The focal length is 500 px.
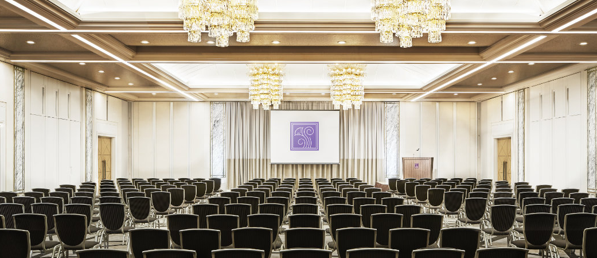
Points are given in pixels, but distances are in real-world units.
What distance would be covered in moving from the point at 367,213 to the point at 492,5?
14.8 ft

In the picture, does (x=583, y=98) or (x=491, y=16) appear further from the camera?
(x=583, y=98)

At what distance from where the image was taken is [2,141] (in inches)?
465

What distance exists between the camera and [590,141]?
1267cm

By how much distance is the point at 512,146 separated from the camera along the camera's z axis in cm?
1740

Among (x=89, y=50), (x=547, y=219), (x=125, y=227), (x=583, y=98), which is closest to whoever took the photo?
(x=547, y=219)

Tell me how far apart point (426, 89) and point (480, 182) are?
5.50 meters

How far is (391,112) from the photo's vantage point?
68.6ft

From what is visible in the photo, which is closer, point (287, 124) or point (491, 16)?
point (491, 16)

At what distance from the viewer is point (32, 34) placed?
9.44m

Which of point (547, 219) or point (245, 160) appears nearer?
point (547, 219)

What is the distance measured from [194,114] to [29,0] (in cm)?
1355

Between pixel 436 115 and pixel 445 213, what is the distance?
12.2 metres

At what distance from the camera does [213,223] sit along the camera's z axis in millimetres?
5902

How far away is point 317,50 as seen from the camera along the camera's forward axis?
11.4 metres

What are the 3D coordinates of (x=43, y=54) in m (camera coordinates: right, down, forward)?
(-5.83, -1.70, 11.56)

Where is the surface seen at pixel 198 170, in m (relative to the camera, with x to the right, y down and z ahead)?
(-4.10, 1.70, 20.67)

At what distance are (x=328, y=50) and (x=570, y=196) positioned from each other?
572 centimetres

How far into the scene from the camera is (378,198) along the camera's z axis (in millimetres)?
8831

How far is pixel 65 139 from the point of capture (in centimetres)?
1503

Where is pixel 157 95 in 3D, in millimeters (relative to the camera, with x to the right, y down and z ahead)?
(-5465, -1287, 19524)

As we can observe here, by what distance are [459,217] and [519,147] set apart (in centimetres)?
961

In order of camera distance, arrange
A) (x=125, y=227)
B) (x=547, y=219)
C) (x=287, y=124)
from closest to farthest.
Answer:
(x=547, y=219)
(x=125, y=227)
(x=287, y=124)
